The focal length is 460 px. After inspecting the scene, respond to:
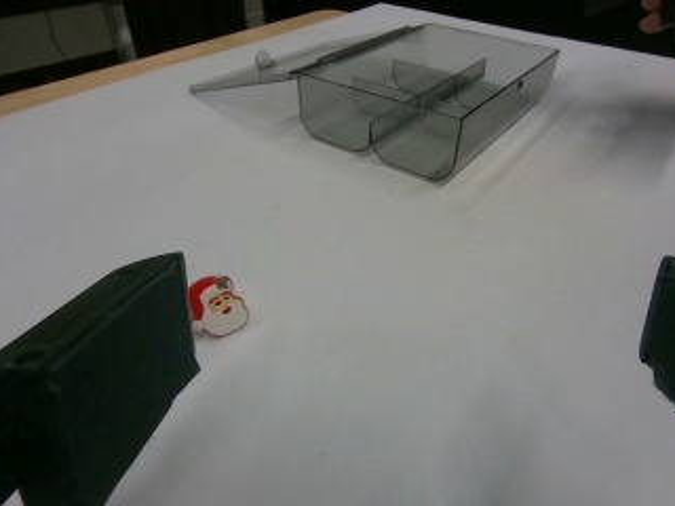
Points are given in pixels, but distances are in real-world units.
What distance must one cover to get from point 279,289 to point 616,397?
0.147 metres

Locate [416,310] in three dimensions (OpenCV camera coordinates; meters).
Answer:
(0.036, 0.026, 0.203)

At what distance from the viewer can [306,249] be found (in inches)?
9.32

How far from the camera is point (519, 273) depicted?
0.221 metres

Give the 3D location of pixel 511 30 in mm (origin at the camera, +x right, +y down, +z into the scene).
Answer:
(220, -281, 560)

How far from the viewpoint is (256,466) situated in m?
0.151

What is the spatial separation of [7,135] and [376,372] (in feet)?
1.039

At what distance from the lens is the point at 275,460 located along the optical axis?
0.501ft

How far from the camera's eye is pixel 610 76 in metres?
0.438

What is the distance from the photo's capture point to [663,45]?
0.524 metres

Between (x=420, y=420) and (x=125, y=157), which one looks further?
(x=125, y=157)

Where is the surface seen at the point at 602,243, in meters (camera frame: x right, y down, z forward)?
(0.145, -0.005, 0.238)

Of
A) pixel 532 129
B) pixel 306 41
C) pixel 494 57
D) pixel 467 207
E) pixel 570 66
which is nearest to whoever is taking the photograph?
pixel 467 207

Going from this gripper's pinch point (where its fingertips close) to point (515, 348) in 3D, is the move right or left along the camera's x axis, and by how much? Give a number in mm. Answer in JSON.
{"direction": "right", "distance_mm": 56}

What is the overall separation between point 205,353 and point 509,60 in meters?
0.352

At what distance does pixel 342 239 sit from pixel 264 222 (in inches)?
1.79

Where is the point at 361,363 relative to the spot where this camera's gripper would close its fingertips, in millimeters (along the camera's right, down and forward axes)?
(-9, 36, 69)

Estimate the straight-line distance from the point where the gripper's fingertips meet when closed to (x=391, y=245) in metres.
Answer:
0.126

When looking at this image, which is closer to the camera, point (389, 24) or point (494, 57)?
point (494, 57)

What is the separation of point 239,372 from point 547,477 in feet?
0.379

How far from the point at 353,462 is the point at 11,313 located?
160 millimetres

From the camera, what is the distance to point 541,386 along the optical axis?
0.562 feet

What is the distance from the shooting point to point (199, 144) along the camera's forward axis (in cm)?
32.7

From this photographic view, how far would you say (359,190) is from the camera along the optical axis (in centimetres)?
28.0

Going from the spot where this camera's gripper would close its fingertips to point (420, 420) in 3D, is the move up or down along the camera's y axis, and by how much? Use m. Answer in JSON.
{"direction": "down", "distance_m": 0.053}

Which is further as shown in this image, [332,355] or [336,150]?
[336,150]

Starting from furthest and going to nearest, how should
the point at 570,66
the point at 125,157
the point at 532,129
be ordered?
the point at 570,66 → the point at 532,129 → the point at 125,157
